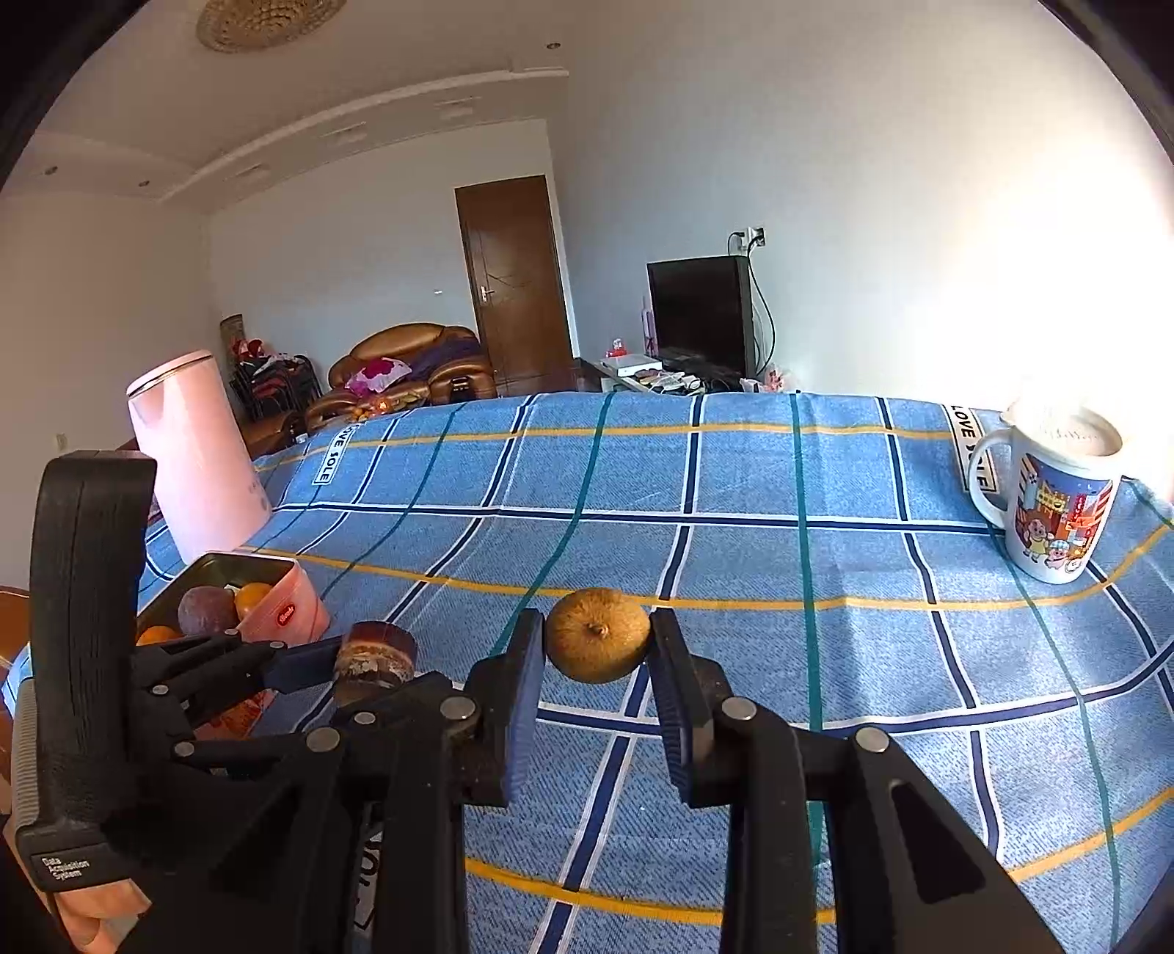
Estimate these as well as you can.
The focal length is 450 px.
grip width for the round brown fruit at (596, 630) = 2.6 centimeters
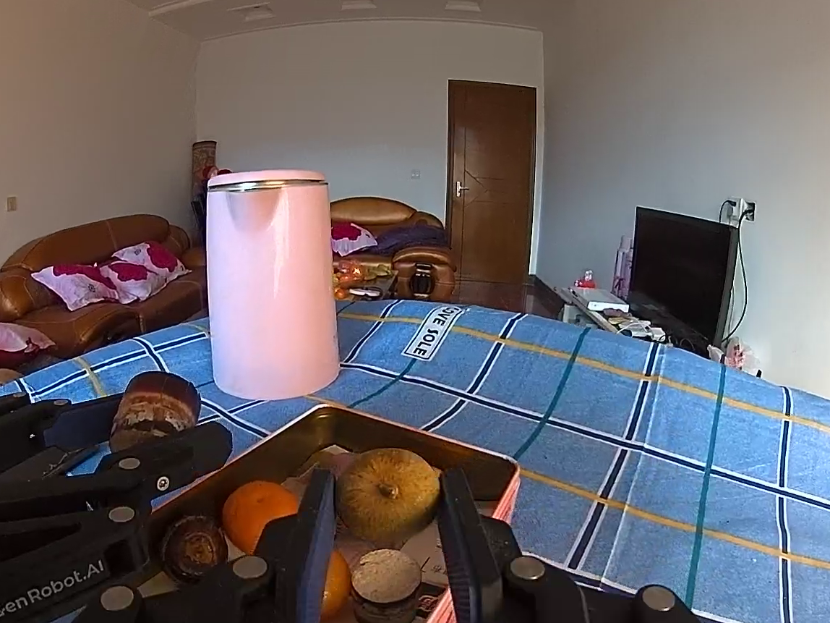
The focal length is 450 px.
grip width for the small brown fruit at (387, 494) = 2.7 centimeters
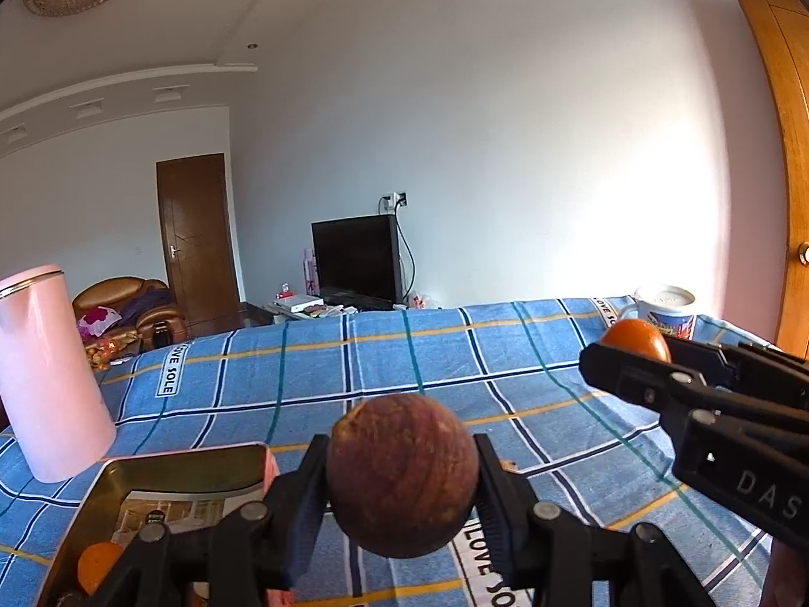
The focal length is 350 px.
grip width for the brown fruit at (402, 463) = 4.0 centimeters
